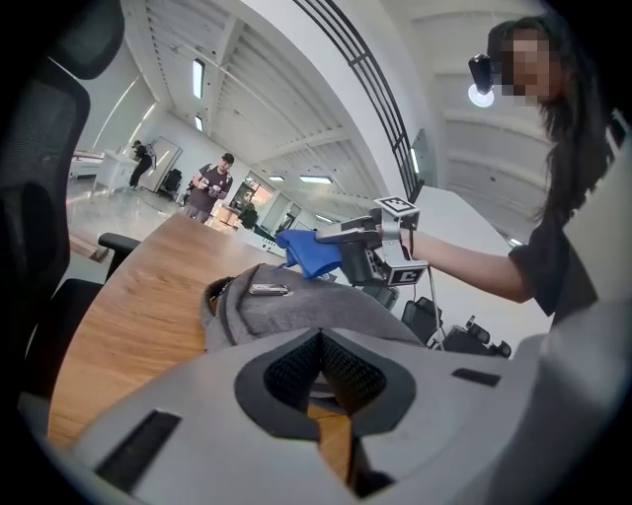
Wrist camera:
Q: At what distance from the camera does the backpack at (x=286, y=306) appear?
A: 20.9 cm.
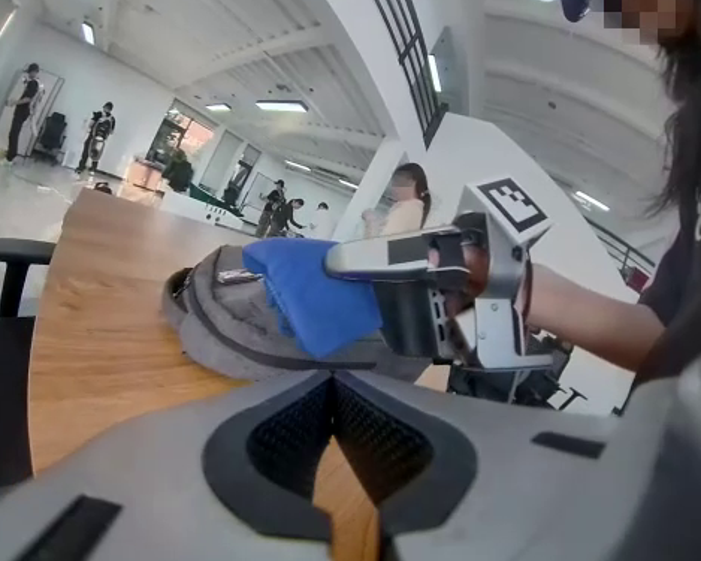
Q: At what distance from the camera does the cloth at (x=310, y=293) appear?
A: 16.8 cm.
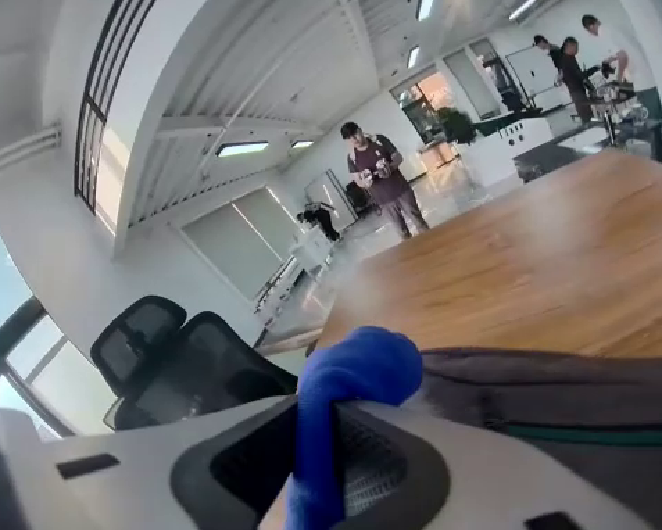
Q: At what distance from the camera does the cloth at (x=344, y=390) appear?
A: 9.4 cm.
